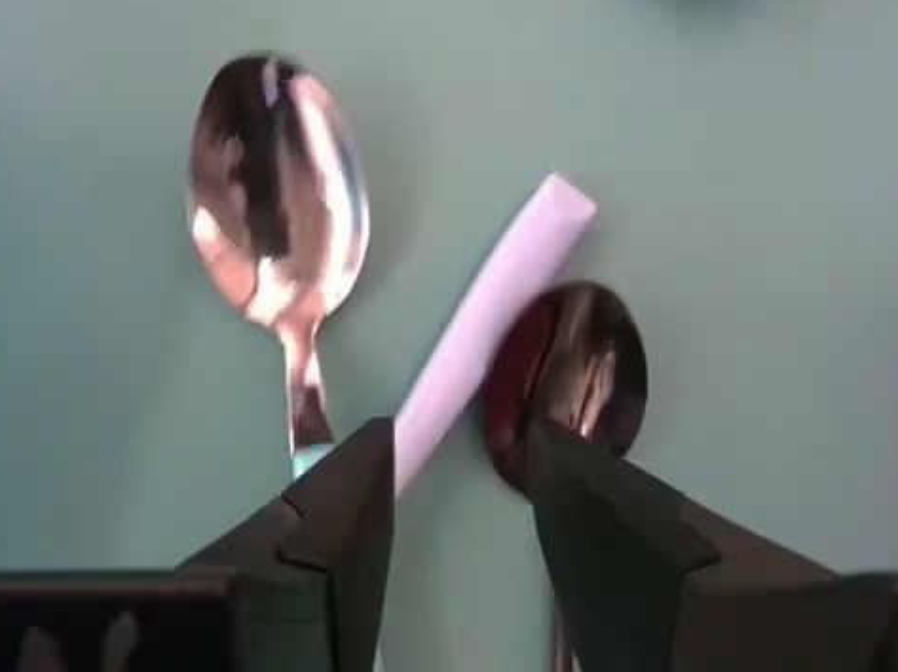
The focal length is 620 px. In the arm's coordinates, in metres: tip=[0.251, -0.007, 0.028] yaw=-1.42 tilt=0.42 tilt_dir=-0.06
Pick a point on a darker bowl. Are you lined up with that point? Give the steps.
Darker bowl: pixel (564, 376)
Spot straight below the gripper: (439, 428)
Error right in the picture ≈ 0.026 m
Error up in the picture ≈ 0.012 m
Picture right, in the arm's axes = (cos(yaw), sin(yaw)) = (cos(-1.42), sin(-1.42)) = (0.150, -0.989)
Picture up, in the arm's axes = (-sin(yaw), cos(yaw)) = (0.989, 0.150)
Move = error right × picture right + error up × picture up = 0.026 × (0.150, -0.989) + 0.012 × (0.989, 0.150) = (0.016, -0.024) m
Goal = tip + move = (0.251, -0.007) + (0.016, -0.024) = (0.267, -0.031) m
Length of the move = √(0.016² + (-0.024)²) = 0.029 m
Lined up (within 0.02 m)? 0.029 ≥ 0.02, so no
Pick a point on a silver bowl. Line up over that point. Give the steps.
Silver bowl: pixel (280, 179)
Spot straight below the gripper: (439, 428)
Error right in the picture ≈ -0.036 m
Error up in the picture ≈ 0.055 m
Picture right, in the arm's axes = (cos(yaw), sin(yaw)) = (cos(-1.42), sin(-1.42)) = (0.150, -0.989)
Picture up, in the arm's axes = (-sin(yaw), cos(yaw)) = (0.989, 0.150)
Move = error right × picture right + error up × picture up = -0.036 × (0.150, -0.989) + 0.055 × (0.989, 0.150) = (0.049, 0.044) m
Goal = tip + move = (0.251, -0.007) + (0.049, 0.044) = (0.300, 0.037) m
Length of the move = √(0.049² + 0.044²) = 0.066 m
Already lined up (within 0.02 m)? 0.066 ≥ 0.02, so no
